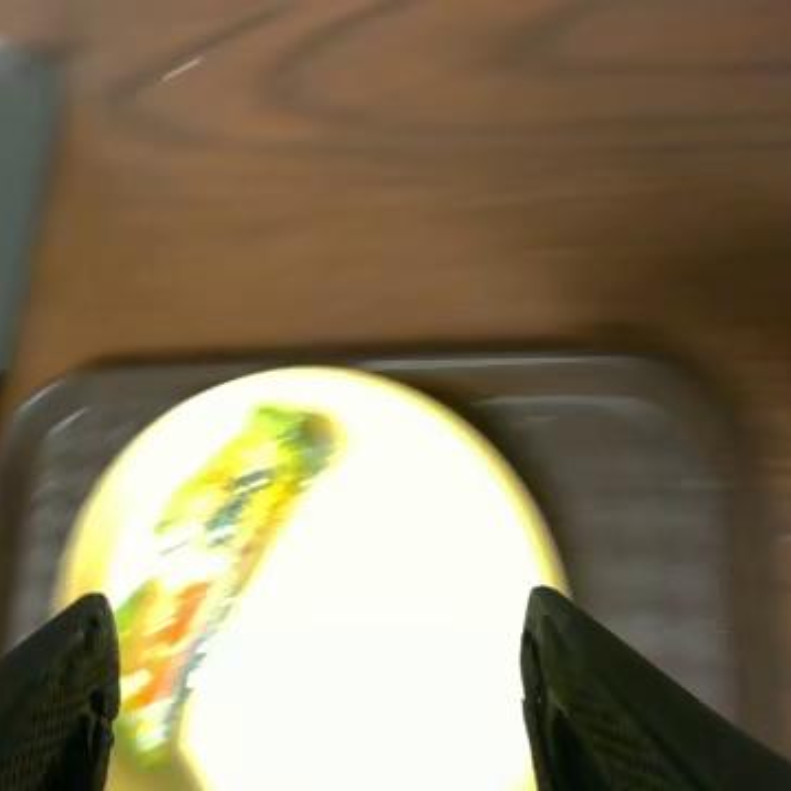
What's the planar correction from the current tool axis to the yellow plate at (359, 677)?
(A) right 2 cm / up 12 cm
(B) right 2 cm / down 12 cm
(B)

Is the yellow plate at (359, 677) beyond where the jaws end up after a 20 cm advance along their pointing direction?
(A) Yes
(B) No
(B)

